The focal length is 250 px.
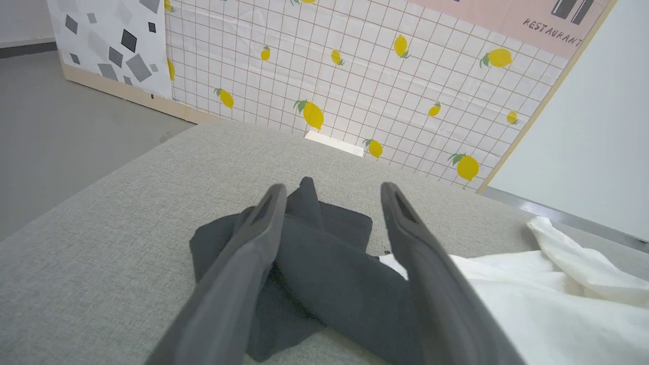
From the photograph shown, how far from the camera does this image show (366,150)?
93.5cm

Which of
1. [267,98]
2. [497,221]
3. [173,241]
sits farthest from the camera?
[267,98]

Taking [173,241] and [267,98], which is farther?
[267,98]

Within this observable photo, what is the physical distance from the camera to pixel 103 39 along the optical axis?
0.913 meters

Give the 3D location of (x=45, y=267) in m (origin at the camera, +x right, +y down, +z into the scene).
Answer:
(-0.204, 0.070, 0.172)

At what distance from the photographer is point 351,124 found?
35.45 inches

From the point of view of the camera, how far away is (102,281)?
0.174 metres

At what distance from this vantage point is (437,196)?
1.210 feet

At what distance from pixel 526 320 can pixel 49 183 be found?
102.2 centimetres

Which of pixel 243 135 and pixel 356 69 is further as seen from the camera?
pixel 356 69

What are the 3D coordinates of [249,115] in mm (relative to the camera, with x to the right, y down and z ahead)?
(-284, -223, 964)

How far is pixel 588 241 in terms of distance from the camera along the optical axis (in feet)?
1.223

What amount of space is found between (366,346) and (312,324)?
0.040 metres

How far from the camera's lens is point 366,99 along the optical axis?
0.843 metres

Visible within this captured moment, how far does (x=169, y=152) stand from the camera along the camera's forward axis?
32.0cm

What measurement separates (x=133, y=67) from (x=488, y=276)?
4.139 feet

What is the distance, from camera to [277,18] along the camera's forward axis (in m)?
0.768

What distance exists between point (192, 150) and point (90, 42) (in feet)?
3.481

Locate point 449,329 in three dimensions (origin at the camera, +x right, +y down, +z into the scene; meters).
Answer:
(0.034, 0.041, 0.064)

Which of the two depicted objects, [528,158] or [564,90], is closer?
[564,90]

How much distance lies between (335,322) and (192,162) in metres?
0.251

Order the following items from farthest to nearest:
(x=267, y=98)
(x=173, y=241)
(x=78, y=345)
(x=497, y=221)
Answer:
(x=267, y=98), (x=497, y=221), (x=173, y=241), (x=78, y=345)

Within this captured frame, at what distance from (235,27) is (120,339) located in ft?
2.928
